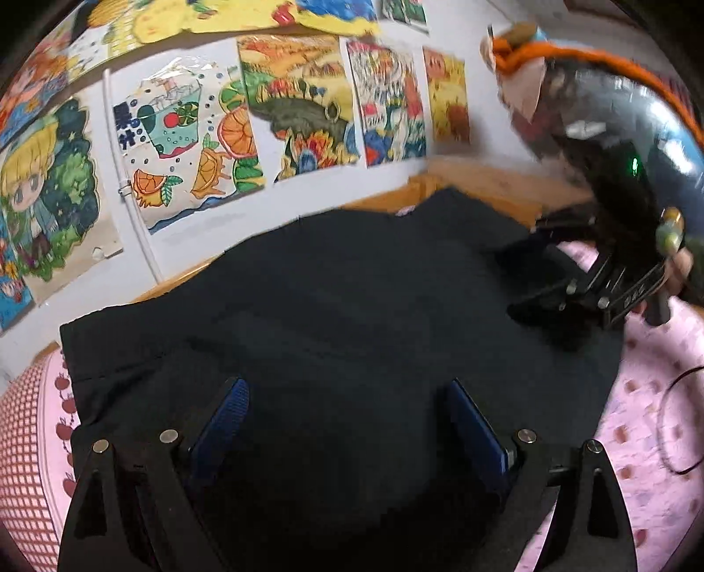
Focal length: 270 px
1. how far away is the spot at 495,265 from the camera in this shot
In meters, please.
0.20
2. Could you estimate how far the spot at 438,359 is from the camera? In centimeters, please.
13
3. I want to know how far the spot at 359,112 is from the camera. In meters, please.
0.55
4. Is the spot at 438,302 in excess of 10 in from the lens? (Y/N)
N
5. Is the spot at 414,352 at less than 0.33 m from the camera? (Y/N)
Y
